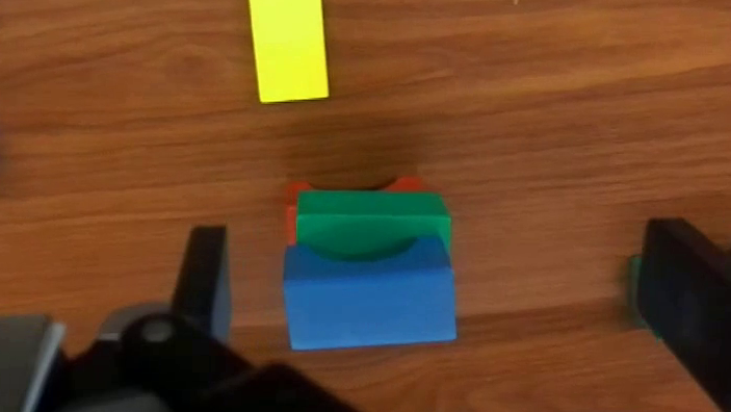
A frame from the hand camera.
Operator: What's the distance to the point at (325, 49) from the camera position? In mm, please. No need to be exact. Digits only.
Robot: 314
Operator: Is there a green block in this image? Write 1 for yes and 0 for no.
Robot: 1
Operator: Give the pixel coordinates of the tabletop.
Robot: (111, 70)
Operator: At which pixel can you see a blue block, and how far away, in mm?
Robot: (371, 297), 272 millimeters
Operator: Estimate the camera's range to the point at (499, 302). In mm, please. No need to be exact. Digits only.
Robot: 388
